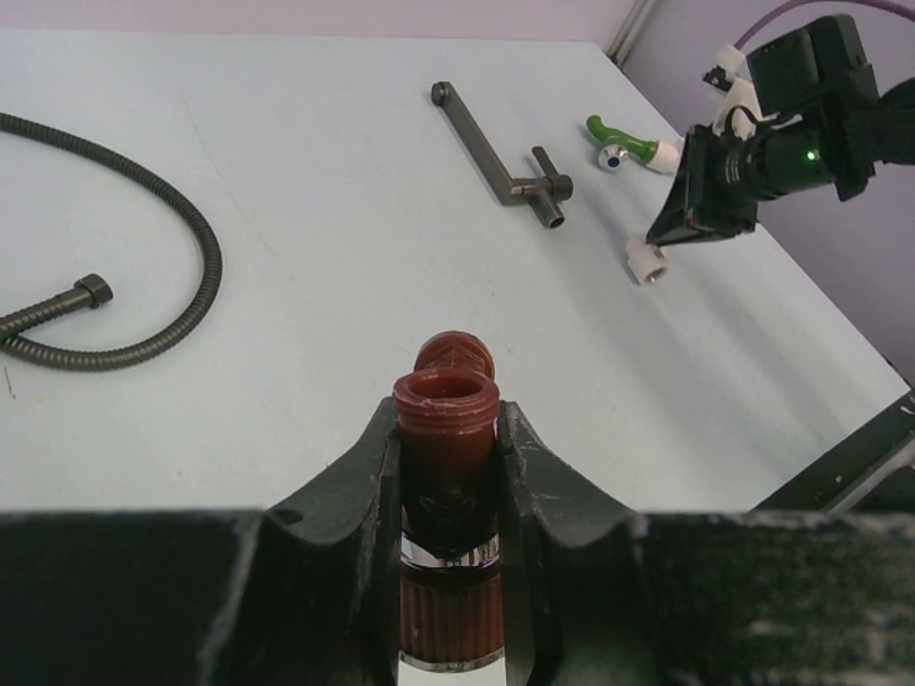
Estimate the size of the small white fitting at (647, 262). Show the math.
Real span ~ 5.2 cm
Edge pixels: (635, 238), (656, 280)
Span in pixels = sqrt((656 - 635)**2 + (280 - 238)**2) = 47 px
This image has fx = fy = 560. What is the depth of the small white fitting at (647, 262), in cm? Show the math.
Depth = focal length * real span / span in pixels = 560 * 5.2 / 47 = 62.0 cm
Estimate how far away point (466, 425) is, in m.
0.12
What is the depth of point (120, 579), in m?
0.03
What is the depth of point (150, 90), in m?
0.54
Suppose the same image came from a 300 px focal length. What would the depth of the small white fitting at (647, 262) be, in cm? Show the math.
Depth = focal length * real span / span in pixels = 300 * 5.2 / 47 = 33.2 cm
